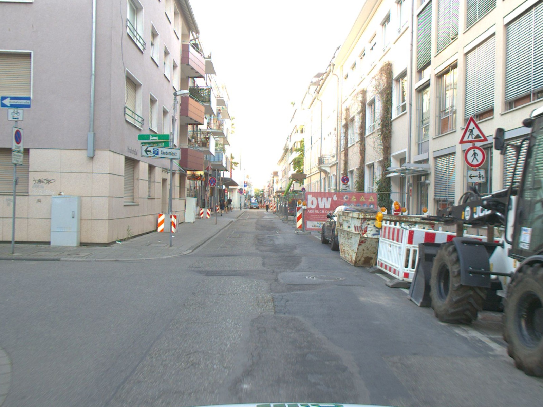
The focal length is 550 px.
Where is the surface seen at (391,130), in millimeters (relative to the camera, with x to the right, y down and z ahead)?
(6445, -3740, 29354)

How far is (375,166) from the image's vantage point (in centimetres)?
3363

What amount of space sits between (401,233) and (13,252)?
10.4 meters

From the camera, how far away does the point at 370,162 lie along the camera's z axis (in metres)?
35.4

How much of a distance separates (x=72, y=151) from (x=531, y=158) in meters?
13.8

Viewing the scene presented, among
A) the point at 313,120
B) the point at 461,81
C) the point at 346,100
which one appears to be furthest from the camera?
the point at 313,120

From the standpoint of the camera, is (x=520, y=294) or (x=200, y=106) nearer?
(x=520, y=294)

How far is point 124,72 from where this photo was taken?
58.9 feet

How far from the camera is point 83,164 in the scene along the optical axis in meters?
16.5

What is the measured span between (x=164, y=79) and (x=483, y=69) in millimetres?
14142

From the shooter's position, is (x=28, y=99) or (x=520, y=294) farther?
(x=28, y=99)

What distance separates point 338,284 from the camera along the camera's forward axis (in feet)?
32.5

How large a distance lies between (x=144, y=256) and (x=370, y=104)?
81.8ft

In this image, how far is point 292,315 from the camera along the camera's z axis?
728 cm

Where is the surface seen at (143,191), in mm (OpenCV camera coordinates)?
(-4951, -441, 21135)

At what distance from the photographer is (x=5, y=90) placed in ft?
54.5

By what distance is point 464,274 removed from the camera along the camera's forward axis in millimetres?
6779

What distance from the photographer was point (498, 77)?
16.3 m

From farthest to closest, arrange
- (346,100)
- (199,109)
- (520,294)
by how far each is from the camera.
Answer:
(346,100), (199,109), (520,294)

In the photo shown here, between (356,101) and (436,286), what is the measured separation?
30720 mm

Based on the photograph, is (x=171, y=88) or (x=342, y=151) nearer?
(x=171, y=88)

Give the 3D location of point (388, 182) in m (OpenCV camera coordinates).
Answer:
(6.26, -1.08, 29.44)

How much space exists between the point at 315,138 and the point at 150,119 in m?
48.1
